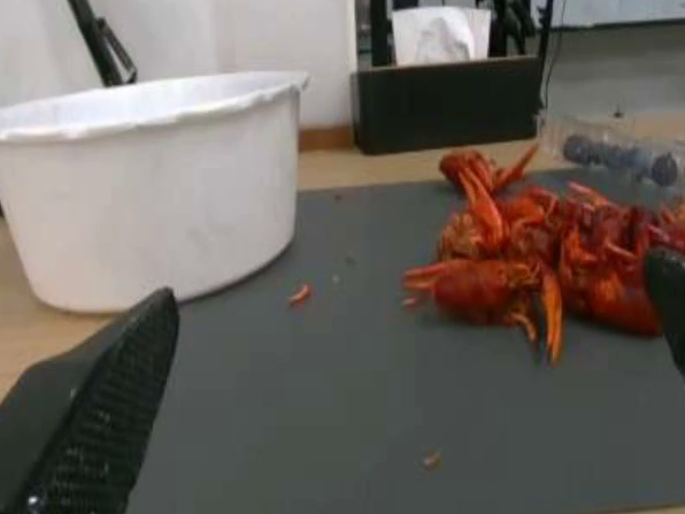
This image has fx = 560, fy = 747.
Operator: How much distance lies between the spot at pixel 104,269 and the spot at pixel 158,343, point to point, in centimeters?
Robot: 24.8 centimeters
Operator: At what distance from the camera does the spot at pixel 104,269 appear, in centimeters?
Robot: 33.4 centimeters
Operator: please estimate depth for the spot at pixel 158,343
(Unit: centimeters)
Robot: 11.0 centimeters
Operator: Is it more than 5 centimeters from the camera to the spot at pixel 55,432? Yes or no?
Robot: Yes
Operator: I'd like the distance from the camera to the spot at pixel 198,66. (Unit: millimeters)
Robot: 767 millimeters
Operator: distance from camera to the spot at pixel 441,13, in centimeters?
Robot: 72.1 centimeters
